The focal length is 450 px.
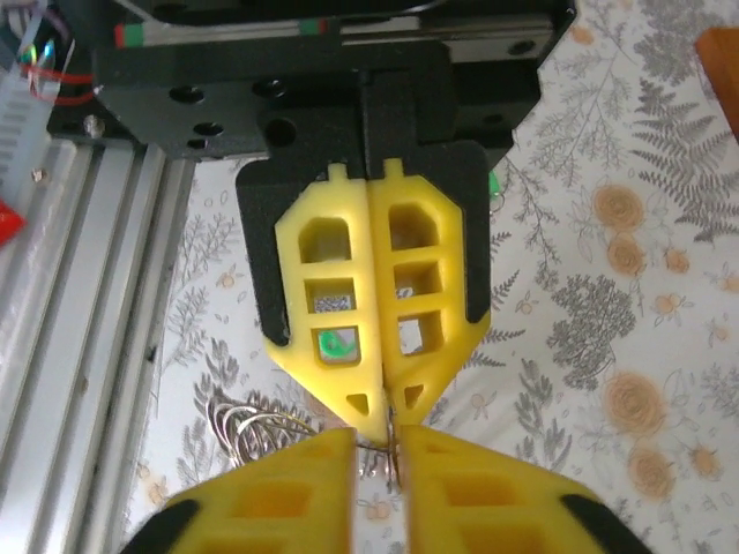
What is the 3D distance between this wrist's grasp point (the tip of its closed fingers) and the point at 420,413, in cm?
1.6

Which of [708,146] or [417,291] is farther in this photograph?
[708,146]

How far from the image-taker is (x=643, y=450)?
0.284m

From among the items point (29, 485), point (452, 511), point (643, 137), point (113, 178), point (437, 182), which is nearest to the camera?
point (452, 511)

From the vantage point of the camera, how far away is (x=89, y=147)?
0.328 m

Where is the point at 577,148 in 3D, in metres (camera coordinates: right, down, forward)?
(0.165, -0.103, 0.361)

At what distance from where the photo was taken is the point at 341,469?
7.2 centimetres

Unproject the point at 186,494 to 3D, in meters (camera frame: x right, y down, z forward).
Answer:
(-0.027, 0.032, 0.066)

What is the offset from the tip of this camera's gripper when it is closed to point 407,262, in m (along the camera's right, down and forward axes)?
(0.006, -0.039, 0.005)

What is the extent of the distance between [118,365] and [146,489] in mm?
79

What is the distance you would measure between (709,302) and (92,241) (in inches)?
17.21

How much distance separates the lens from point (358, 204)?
3.70 inches

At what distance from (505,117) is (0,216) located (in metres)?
0.323

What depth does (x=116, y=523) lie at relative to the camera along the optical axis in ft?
0.829

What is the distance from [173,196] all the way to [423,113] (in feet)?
0.913

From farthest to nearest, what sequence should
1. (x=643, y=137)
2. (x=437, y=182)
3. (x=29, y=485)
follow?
(x=643, y=137)
(x=29, y=485)
(x=437, y=182)

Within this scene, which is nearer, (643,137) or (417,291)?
(417,291)

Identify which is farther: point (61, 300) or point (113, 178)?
point (113, 178)

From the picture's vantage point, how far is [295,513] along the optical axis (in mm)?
69

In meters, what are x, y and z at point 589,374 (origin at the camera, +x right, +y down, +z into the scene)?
(0.144, 0.065, 0.298)

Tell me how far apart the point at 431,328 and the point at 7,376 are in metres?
0.290

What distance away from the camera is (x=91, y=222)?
1.015 feet

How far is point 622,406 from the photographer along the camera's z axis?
0.292 m

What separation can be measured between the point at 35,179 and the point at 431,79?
33.3cm

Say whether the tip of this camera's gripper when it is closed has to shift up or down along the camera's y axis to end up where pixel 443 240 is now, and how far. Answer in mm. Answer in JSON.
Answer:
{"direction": "up", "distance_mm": 44}

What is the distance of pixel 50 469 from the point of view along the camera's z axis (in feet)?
0.843

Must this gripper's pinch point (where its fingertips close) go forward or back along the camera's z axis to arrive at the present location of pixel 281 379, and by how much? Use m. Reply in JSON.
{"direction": "forward", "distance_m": 0.189}
